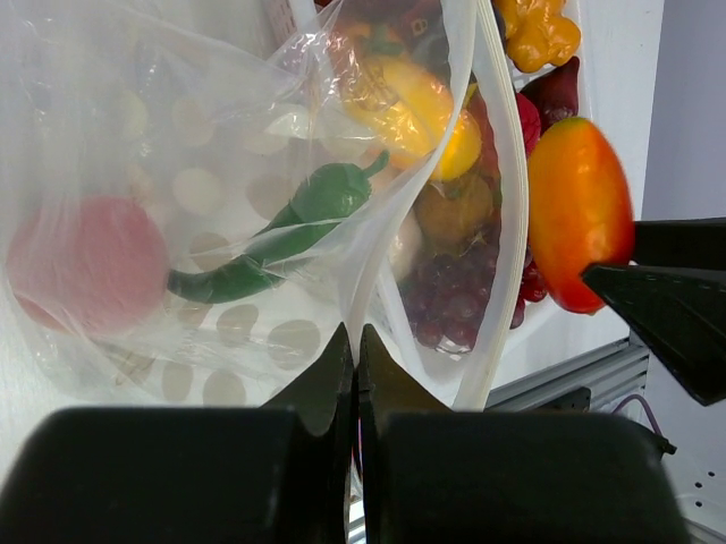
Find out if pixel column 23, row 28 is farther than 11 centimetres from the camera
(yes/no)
Yes
